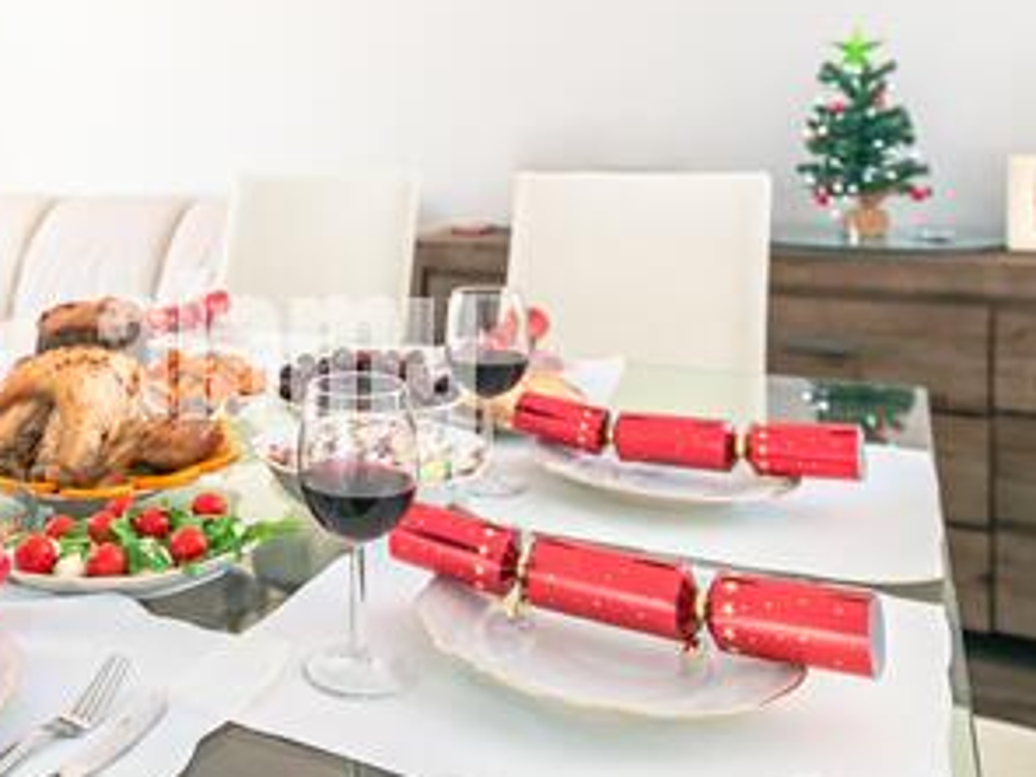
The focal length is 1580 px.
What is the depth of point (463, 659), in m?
0.920
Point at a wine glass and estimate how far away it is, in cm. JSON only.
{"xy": [355, 498], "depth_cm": 94.3}
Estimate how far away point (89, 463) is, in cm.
118.7
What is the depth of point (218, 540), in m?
1.126
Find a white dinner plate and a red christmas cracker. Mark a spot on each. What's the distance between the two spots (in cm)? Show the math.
White dinner plate: pixel (596, 663), depth: about 93.0 cm
Red christmas cracker: pixel (652, 593), depth: about 91.7 cm
Difference in the image plane: about 5.2 cm
Depth difference = 93.0 - 91.7 = 1.3 cm
Straight-line distance = sqrt(difference in the image plane^2 + depth difference^2) = sqrt(5.2^2 + 1.3^2) = 5.4 cm
